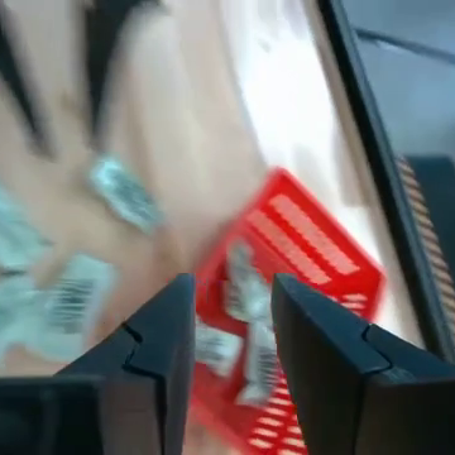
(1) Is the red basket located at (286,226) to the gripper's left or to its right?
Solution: Easy: right.
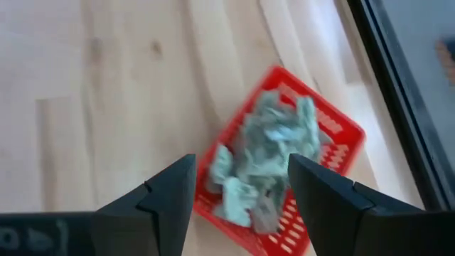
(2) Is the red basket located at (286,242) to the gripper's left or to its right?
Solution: Easy: right.
